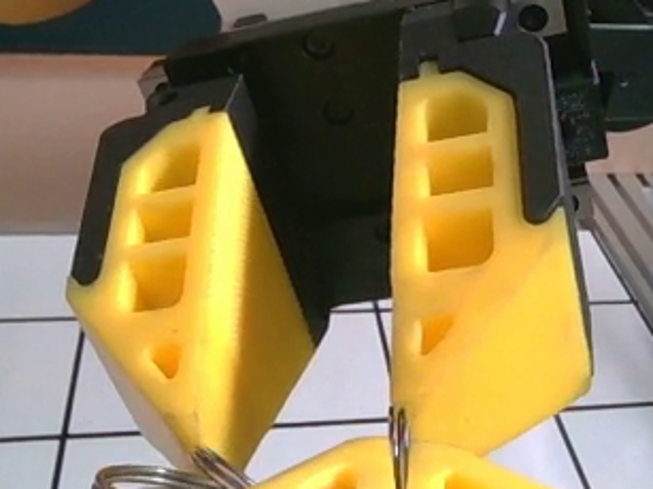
Question: Please identify which of pixel (35,379) and pixel (645,26) is nearest the camera.
(a) pixel (645,26)
(b) pixel (35,379)
Answer: (a) pixel (645,26)

Question: Looking from the camera, how much further away is pixel (7,166) than pixel (241,254)?
(a) 82.5 cm
(b) 56.1 cm
Answer: (b) 56.1 cm

Question: How far back from the lens is pixel (294,358)?
(a) 56.5 cm
(b) 30.5 cm
(c) 16.5 cm
Answer: (c) 16.5 cm

Question: Give the depth of pixel (649,39) relative to the camera.
(a) 12.7 cm
(b) 45.2 cm
(c) 23.9 cm
Answer: (c) 23.9 cm

Question: Report the point-to-point distance between pixel (649,39) and pixel (241,254).
(a) 15.8 cm
(b) 69.9 cm
(c) 33.3 cm
(d) 146.8 cm
Answer: (a) 15.8 cm

